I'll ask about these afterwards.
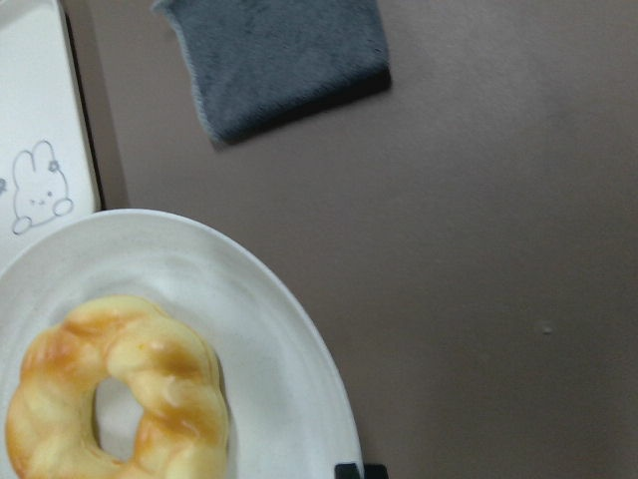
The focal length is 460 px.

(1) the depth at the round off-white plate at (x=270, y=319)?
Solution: Estimated at 8 in.
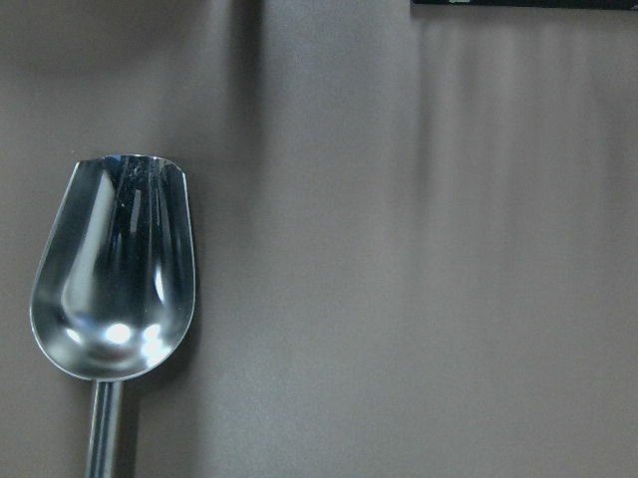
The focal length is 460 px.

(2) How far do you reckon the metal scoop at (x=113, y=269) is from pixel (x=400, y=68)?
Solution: Straight line: 9 in.
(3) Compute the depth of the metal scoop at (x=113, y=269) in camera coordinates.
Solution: The camera is 11 in from the metal scoop at (x=113, y=269).
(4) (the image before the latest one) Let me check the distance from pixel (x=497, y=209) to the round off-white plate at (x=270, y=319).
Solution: 5 in
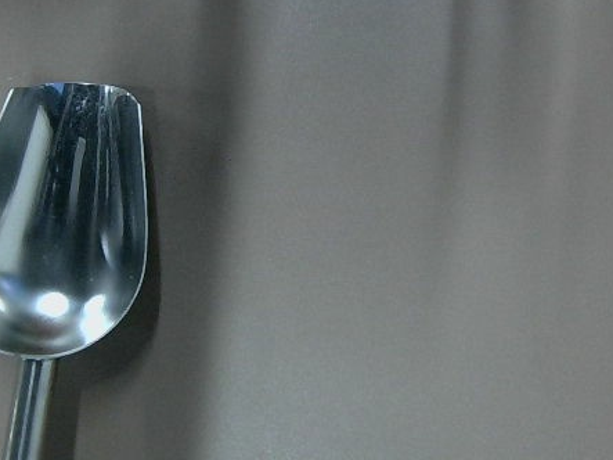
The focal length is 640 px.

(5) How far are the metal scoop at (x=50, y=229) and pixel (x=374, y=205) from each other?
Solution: approx 7 in
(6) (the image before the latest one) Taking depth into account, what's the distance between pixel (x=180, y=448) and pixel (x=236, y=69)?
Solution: Straight line: 11 in.
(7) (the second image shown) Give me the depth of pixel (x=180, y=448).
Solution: 13 in from the camera.
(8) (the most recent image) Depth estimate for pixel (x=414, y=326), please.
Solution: 14 in.
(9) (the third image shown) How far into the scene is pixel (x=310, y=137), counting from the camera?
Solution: Its depth is about 14 in.
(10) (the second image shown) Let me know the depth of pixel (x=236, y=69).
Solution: The depth is 13 in.
